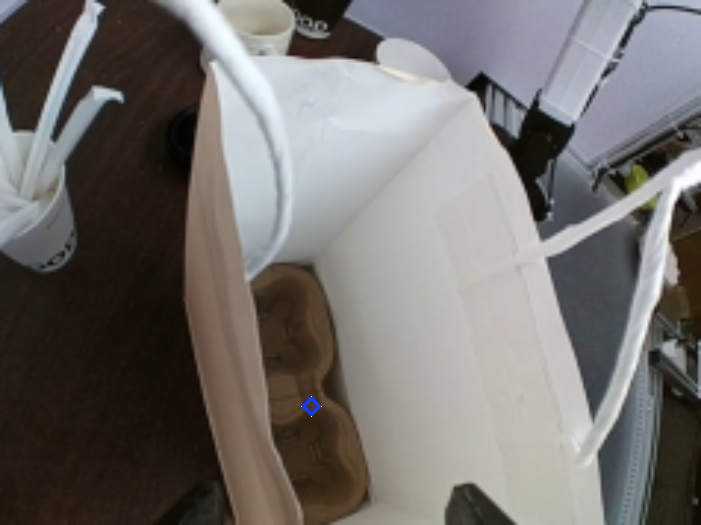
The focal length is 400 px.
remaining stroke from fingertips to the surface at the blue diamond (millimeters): 190
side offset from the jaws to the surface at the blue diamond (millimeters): 20 left
